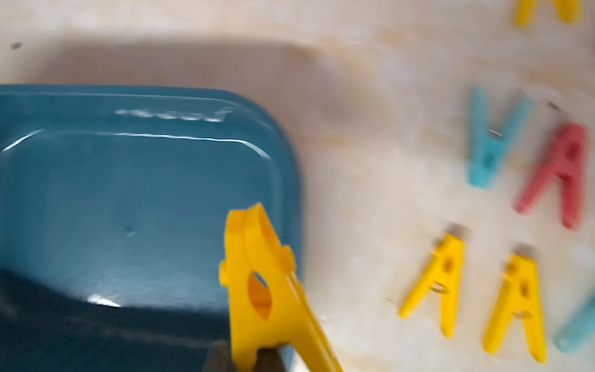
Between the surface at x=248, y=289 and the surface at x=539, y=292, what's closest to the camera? surface at x=248, y=289
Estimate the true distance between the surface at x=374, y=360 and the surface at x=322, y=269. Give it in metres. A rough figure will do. 0.06
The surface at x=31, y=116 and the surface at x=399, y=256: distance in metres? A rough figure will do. 0.26
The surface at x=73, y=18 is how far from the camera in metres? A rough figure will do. 0.25
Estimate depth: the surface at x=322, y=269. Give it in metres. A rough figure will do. 0.25
